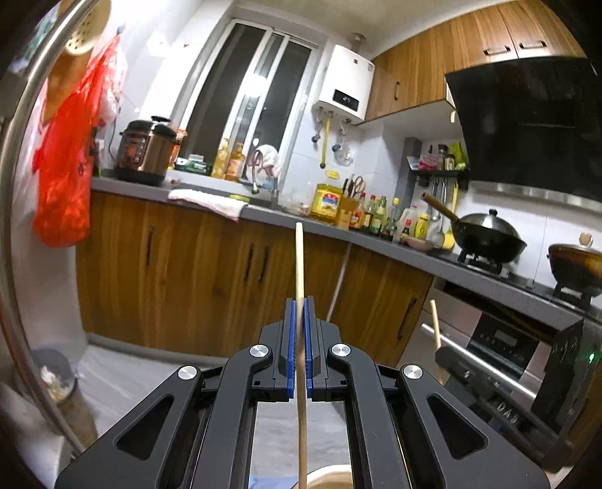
The point at column 486, row 339 vs the point at column 271, row 160, which is nearer the lens? Answer in a sentence.
The point at column 486, row 339 is in front.
Is it the point at column 145, row 363 or the point at column 405, row 69 that's closer to the camera? Answer in a sentence.
The closer one is the point at column 145, row 363.
The point at column 138, row 354: more than 40 centimetres from the lens or not? Answer yes or no.
yes
